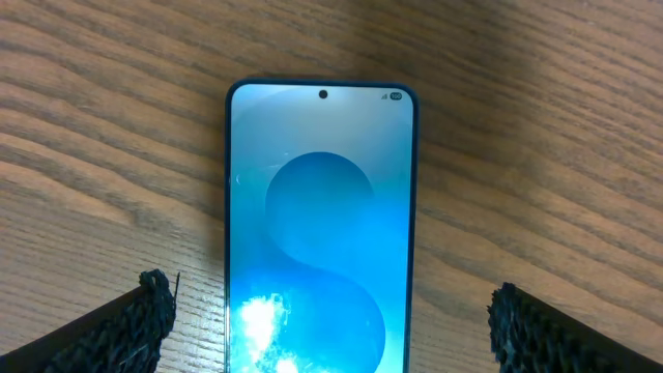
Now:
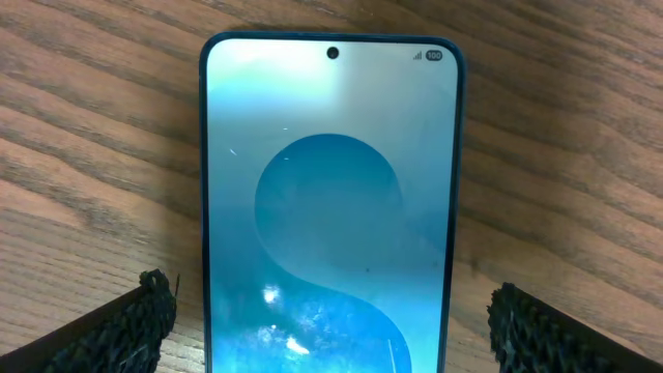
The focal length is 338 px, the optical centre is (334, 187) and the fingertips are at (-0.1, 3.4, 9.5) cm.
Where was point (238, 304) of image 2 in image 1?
[252, 282]
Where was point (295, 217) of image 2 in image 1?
[295, 214]
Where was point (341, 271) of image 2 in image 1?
[329, 255]
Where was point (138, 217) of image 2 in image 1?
[173, 216]
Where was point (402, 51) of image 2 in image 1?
[373, 93]
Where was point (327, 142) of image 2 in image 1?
[319, 158]
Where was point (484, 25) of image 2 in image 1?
[433, 73]
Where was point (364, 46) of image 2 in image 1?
[345, 89]
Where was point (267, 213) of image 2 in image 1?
[274, 211]
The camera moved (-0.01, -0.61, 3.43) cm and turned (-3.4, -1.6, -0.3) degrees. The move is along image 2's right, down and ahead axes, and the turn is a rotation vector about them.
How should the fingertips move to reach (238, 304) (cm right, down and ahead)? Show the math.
Match in image 1: (252, 282)
Lens distortion: small
Corrected for the turn = (252, 282) rotated by (3.4, 1.6, 0.3) degrees = (263, 260)
Disparity in y = 260 − 304 = -44 px
Pixels from centre = 260 − 187 = 73 px
Depth = (focal length × move down − pixels from centre × move ahead) ÷ disparity = (338 × (-0.61) − 73 × 3.43) ÷ (-44) = (-206.18 − 250.39) ÷ (-44) = -456.57 ÷ (-44) = 10.4 cm
Right of the camera = (x − centre x) × depth ÷ focal length = (238 − 334) × 10.4 ÷ 338 = -3.0 cm
Down from the camera = (y − centre y) × depth ÷ focal length = (304 − 187) × 10.4 ÷ 338 = 3.6 cm
From the fingertips = (right, down, depth) − fingertips = (-3.0, 3.6, 10.4) − (-0.1, 3.4, 9.5) = (-2.9, 0.2, 0.9) cm
Between the fingers? maybe
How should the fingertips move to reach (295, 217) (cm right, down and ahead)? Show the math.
Match in image 1: (295, 214)
Lens distortion: small
Corrected for the turn = (295, 214) rotated by (3.4, 1.6, 0.3) degrees = (305, 194)
Disparity in y = 194 − 217 = -23 px
Pixels from centre = 194 − 187 = 7 px
Depth = (focal length × move down − pixels from centre × move ahead) ÷ disparity = (338 × (-0.61) − 7 × 3.43) ÷ (-23) = (-206.18 − 24.01) ÷ (-23) = -230.19 ÷ (-23) = 10.0 cm
Right of the camera = (x − centre x) × depth ÷ focal length = (295 − 334) × 10.0 ÷ 338 = -1.2 cm
Down from the camera = (y − centre y) × depth ÷ focal length = (217 − 187) × 10.0 ÷ 338 = 0.9 cm
From the fingertips = (right, down, depth) − fingertips = (-1.2, 0.9, 10.0) − (-0.1, 3.4, 9.5) = (-1.1, -2.5, 0.5) cm
Between the fingers? no
